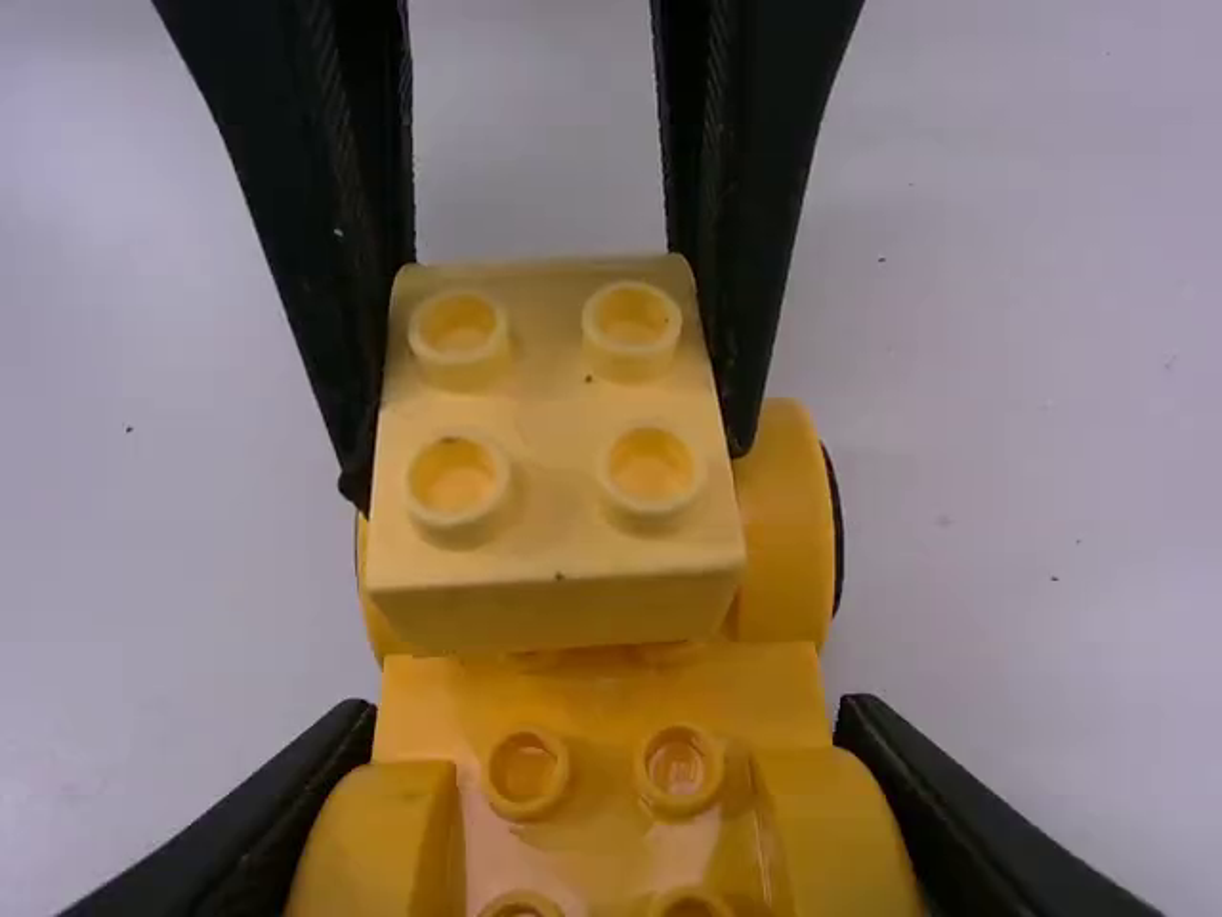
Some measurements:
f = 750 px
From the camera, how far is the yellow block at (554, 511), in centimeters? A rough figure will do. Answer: I'd estimate 7 centimeters.
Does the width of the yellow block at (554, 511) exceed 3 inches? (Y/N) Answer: N
